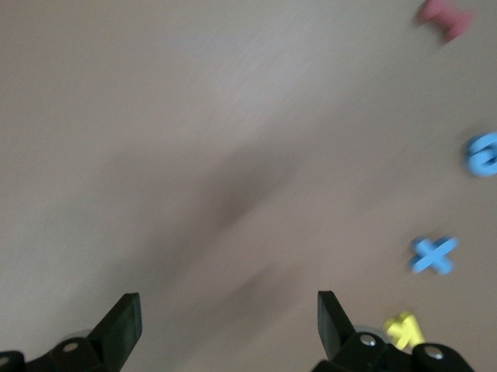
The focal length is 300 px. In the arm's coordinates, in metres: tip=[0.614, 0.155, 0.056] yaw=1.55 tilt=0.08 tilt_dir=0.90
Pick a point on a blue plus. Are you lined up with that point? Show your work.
Blue plus: at (433, 254)
Going straight down, the gripper lands at: (229, 254)
Error right in the image ≈ 0.159 m
Error up in the image ≈ -0.007 m
Image right, in the arm's axes = (cos(yaw), sin(yaw)) = (cos(1.55), sin(1.55)) = (0.021, 1.000)
Image up, in the arm's axes = (-sin(yaw), cos(yaw)) = (-1.000, 0.021)
Move = error right · image right + error up · image up = 0.159 · (0.021, 1.000) + (-0.007) · (-1.000, 0.021) = (0.010, 0.159) m
Goal = tip + move = (0.614, 0.155) + (0.010, 0.159) = (0.624, 0.314) m
Distance to move = √(0.010² + 0.159²) = 0.159 m
Lined up (within 0.02 m)? 0.159 ≥ 0.02, so no
